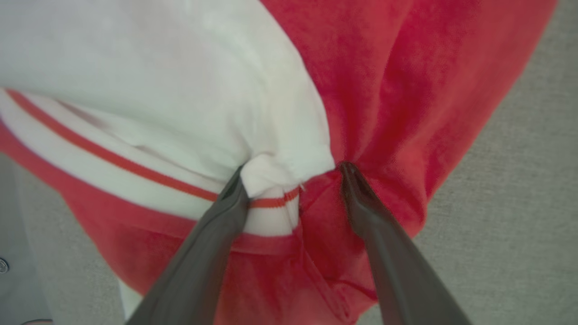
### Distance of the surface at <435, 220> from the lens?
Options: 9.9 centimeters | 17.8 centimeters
9.9 centimeters

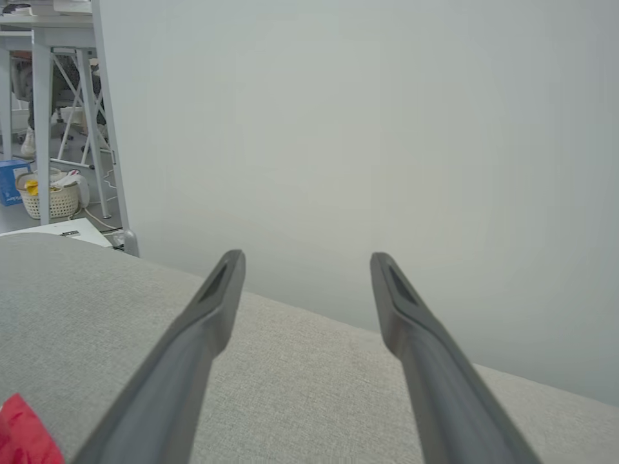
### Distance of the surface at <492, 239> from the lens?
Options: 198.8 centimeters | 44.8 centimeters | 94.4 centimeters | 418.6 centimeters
44.8 centimeters

